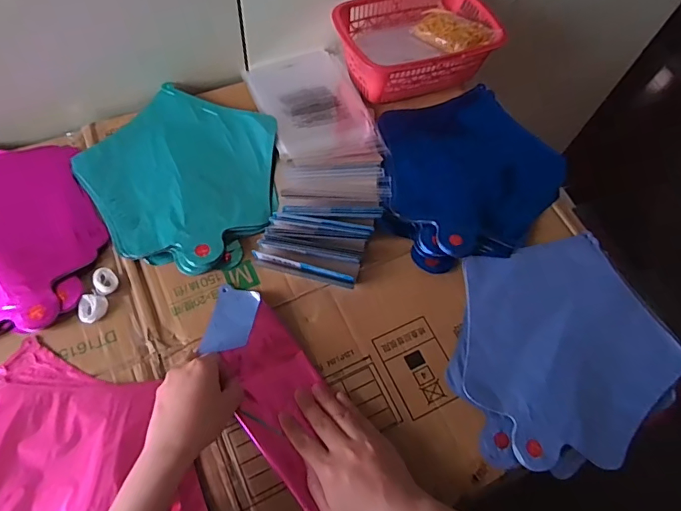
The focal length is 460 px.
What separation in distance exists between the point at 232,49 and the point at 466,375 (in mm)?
534

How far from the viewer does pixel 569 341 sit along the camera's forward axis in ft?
1.684

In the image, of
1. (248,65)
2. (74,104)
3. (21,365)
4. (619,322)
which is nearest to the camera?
(21,365)

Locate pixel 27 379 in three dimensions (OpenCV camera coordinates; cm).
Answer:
(-30.3, 11.9, 44.1)

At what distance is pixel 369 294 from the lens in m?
0.520

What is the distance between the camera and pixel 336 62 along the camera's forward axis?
0.678 m

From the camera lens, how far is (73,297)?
1.568ft

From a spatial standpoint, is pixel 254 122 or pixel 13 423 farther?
pixel 254 122

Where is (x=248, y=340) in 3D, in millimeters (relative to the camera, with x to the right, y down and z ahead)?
(-94, 87, 472)

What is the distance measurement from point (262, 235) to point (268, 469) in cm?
24.3

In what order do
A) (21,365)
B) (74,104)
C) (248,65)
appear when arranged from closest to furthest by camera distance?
(21,365)
(74,104)
(248,65)

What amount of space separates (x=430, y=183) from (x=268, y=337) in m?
0.272

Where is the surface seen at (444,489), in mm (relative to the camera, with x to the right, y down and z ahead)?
(100, 225, 445)

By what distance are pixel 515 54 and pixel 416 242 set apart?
100.9 cm

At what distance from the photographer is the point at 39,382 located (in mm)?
440

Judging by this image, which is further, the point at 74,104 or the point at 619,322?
the point at 74,104

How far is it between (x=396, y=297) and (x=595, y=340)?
22.1 centimetres

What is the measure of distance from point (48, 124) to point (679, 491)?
230.4 cm

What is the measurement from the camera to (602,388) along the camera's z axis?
0.490m

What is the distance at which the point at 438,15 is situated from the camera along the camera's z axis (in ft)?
2.151

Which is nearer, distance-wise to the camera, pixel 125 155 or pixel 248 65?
pixel 125 155

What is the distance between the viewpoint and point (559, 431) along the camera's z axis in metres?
0.465

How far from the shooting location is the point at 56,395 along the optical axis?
0.435 m
